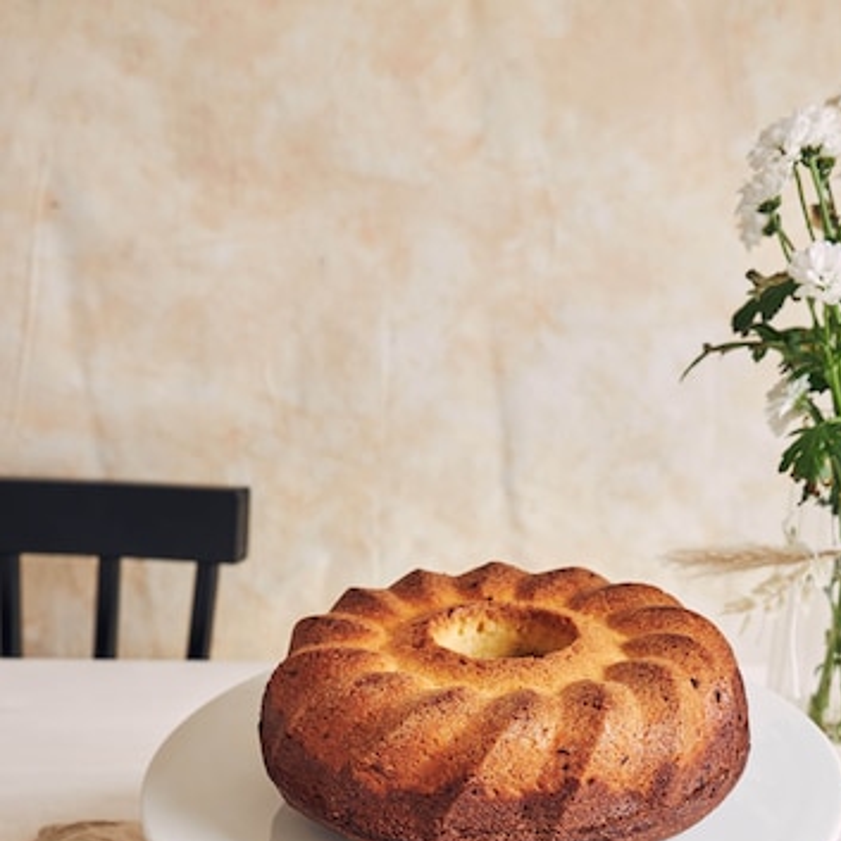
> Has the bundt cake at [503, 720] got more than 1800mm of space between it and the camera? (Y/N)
N
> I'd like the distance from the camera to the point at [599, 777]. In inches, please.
About 47.1in from the camera.
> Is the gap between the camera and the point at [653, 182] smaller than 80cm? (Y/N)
N
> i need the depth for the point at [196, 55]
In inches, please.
75.5in or so.
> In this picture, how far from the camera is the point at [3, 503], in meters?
Roughly 1.833m from the viewpoint.
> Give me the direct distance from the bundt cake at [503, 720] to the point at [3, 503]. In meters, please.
It's about 0.740m.
